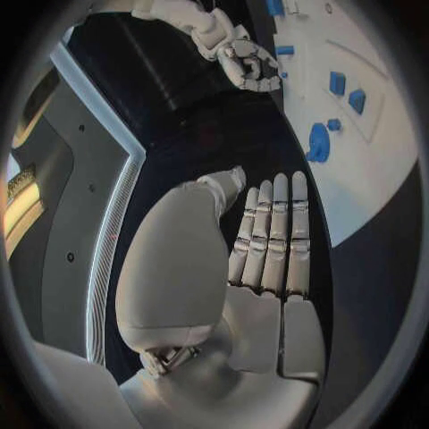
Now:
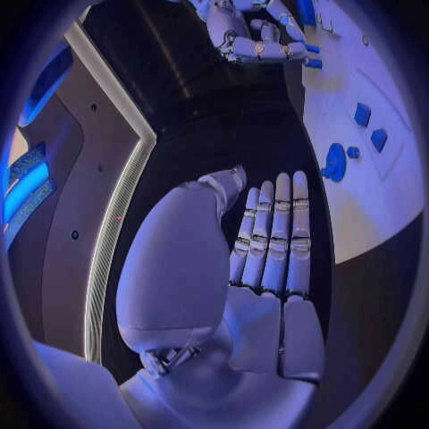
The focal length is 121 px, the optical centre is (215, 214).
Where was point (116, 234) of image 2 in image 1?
[112, 253]
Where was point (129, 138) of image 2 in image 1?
[118, 156]
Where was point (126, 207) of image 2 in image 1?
[120, 225]
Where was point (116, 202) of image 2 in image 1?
[110, 221]
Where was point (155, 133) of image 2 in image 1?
[145, 148]
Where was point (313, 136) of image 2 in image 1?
[295, 124]
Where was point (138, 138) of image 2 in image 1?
[128, 154]
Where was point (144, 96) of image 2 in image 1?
[131, 112]
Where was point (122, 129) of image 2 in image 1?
[112, 147]
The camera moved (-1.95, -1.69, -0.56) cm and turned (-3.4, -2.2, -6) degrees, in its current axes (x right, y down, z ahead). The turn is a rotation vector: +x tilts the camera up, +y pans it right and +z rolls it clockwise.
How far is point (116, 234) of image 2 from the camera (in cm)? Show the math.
Same point in image 1: (112, 253)
Lens distortion: too large to triangulate
Depth ~ 125.3 cm
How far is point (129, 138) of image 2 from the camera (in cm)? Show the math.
Same point in image 1: (118, 156)
Lens distortion: too large to triangulate
Depth ~ 130.1 cm
